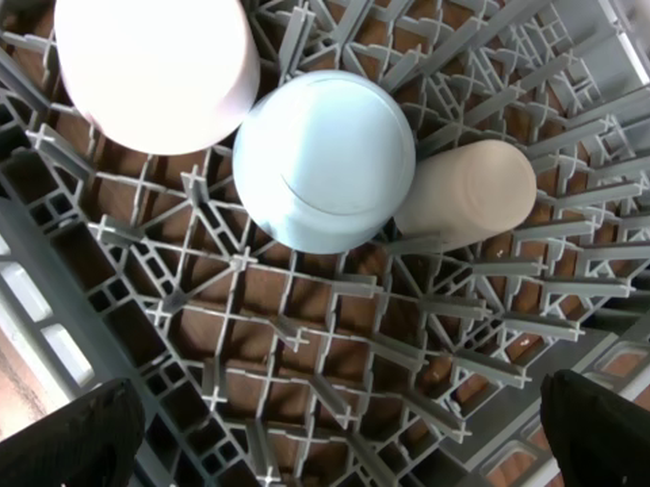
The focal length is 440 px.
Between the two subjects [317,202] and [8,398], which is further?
[8,398]

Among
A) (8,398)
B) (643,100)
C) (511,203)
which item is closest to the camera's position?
(511,203)

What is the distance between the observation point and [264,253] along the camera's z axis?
331 mm

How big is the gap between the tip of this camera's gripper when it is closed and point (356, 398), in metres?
0.26

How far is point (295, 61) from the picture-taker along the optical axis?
0.32 m

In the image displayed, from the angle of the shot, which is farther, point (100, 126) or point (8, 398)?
point (8, 398)

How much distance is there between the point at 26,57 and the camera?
30.0 cm

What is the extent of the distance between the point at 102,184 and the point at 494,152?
0.26 m

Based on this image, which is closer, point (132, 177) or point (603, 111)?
point (132, 177)

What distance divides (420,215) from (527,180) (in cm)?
7.1

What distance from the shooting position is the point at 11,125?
0.944 feet

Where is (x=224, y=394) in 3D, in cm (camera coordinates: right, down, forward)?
(-6.1, 9.1, 26.7)

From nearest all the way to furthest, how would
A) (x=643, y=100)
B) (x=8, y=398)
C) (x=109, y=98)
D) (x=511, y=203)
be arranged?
(x=109, y=98) < (x=511, y=203) < (x=8, y=398) < (x=643, y=100)

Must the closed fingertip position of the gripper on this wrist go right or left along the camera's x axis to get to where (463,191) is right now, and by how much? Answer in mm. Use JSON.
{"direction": "right", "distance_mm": 83}

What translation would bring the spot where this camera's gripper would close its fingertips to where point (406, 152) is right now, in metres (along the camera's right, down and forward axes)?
(0.049, -0.090, 0.173)

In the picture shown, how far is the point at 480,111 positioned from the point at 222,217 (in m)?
0.23

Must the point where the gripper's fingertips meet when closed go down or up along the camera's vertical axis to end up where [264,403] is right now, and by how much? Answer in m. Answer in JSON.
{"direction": "down", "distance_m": 0.084}

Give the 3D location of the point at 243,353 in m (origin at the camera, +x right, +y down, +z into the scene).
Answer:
(-0.060, 0.081, 0.325)

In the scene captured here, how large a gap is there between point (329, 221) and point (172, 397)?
173 mm

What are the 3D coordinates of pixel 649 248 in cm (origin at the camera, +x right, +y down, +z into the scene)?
(26.4, 0.4, 34.9)

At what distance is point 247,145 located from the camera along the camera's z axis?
258mm

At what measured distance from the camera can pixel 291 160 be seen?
248mm

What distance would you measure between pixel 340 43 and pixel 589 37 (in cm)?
22.7

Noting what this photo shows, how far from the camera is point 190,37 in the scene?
0.24 meters

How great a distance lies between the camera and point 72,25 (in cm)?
22.6

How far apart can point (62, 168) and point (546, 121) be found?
1.263ft

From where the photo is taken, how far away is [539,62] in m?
0.39
